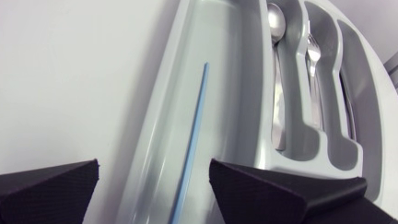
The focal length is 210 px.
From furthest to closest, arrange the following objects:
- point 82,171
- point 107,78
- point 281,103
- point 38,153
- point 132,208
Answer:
point 281,103
point 107,78
point 38,153
point 132,208
point 82,171

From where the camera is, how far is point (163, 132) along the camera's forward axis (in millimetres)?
177

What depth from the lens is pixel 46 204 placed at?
49 mm

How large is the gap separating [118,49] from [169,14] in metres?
0.085

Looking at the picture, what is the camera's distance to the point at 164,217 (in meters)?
0.155

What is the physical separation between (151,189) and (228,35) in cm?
19.6

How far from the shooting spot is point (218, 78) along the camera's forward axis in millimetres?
219

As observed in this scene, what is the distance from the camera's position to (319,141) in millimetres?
163

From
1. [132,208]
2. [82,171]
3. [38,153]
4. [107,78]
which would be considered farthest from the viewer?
[107,78]

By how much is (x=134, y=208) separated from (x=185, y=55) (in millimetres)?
160

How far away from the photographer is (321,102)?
9.27 inches

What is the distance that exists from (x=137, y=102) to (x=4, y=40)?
22.2 cm

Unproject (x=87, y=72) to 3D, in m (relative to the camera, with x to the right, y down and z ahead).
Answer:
(-0.112, -0.042, 0.191)

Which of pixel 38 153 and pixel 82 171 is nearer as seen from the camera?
pixel 82 171

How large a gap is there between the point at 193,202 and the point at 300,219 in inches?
5.16

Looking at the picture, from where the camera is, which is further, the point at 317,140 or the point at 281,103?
the point at 281,103

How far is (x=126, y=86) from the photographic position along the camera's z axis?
194 mm

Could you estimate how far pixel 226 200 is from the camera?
9.1 centimetres

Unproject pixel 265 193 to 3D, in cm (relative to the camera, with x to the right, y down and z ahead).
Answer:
(2.4, 2.7, 6.5)

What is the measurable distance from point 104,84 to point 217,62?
0.123 m

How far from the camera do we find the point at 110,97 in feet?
0.609

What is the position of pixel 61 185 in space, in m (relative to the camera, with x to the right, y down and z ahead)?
(-0.048, 0.027, 0.059)
